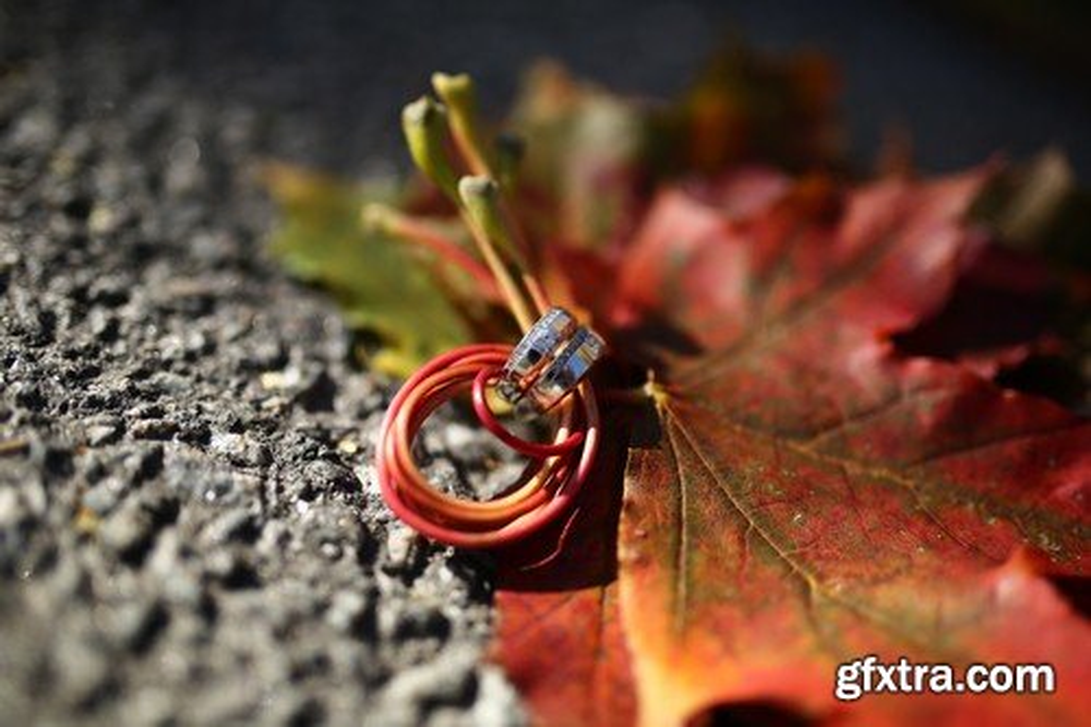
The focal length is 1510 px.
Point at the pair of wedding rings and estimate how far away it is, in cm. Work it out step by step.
Pixel: (548, 361)
Edges: (509, 402), (583, 326)
Size in pixels = √((583 − 509)² + (402 − 326)²) = 106 px
Actual size ≈ 1.9 cm
Depth = focal length × actual size ÷ size in pixels = 1510 × 1.9 ÷ 106 = 27.1 cm
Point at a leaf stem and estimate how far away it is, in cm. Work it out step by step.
Pixel: (430, 243)
Edges: (367, 206), (500, 295)
Size in pixels = √((500 − 367)² + (295 − 206)²) = 160 px
Actual size ≈ 3.4 cm
Depth = focal length × actual size ÷ size in pixels = 1510 × 3.4 ÷ 160 = 32.1 cm
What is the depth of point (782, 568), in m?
0.261
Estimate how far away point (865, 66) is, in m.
0.472
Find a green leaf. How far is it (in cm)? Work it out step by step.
Pixel: (363, 267)
Edges: (269, 167), (439, 352)
Size in pixels = √((439 − 269)² + (352 − 167)²) = 251 px
Actual size ≈ 5.7 cm
Depth = focal length × actual size ÷ size in pixels = 1510 × 5.7 ÷ 251 = 34.3 cm
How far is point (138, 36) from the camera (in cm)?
39.4
